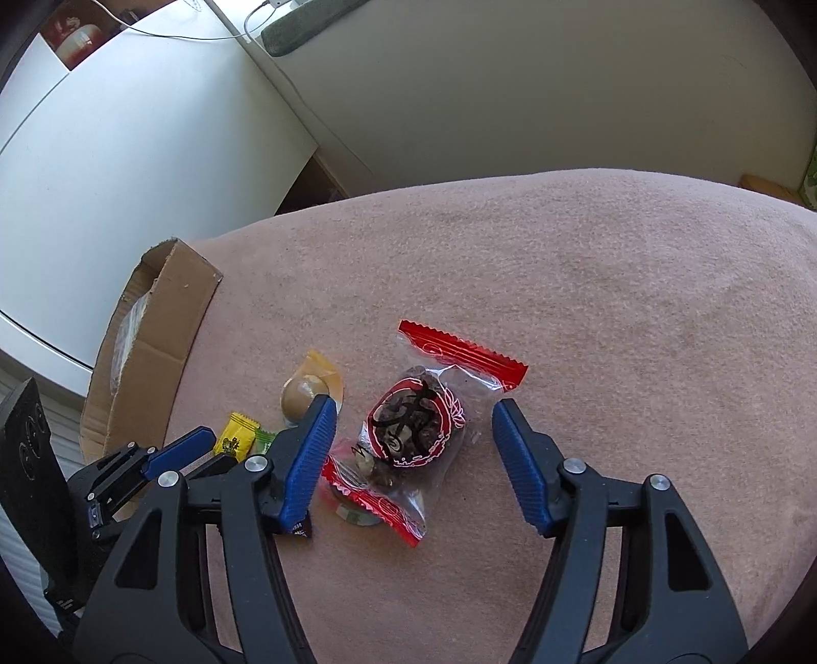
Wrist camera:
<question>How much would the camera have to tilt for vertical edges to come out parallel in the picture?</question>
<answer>Around 56°.</answer>
